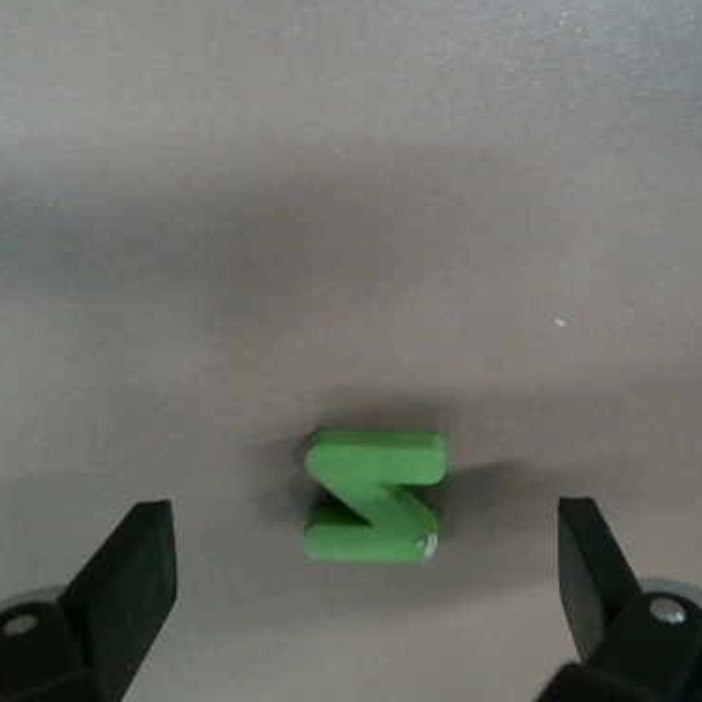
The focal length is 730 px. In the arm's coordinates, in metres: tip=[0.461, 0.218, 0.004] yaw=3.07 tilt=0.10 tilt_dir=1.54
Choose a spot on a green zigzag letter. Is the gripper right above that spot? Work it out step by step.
Green zigzag letter: pixel (374, 487)
Going straight down, the gripper lands at: (366, 508)
Error right in the image ≈ 0.002 m
Error up in the image ≈ 0.006 m
Image right, in the arm's axes = (cos(yaw), sin(yaw)) = (cos(3.07), sin(3.07)) = (-0.997, 0.072)
Image up, in the arm's axes = (-sin(yaw), cos(yaw)) = (-0.072, -0.997)
Move = error right × image right + error up × image up = 0.002 × (-0.997, 0.072) + 0.006 × (-0.072, -0.997) = (-0.002, -0.006) m
Goal = tip + move = (0.461, 0.218) + (-0.002, -0.006) = (0.459, 0.212) m
Length of the move = √((-0.002)² + (-0.006)²) = 0.006 m
Lined up (within 0.02 m)? 0.006 < 0.02, so yes
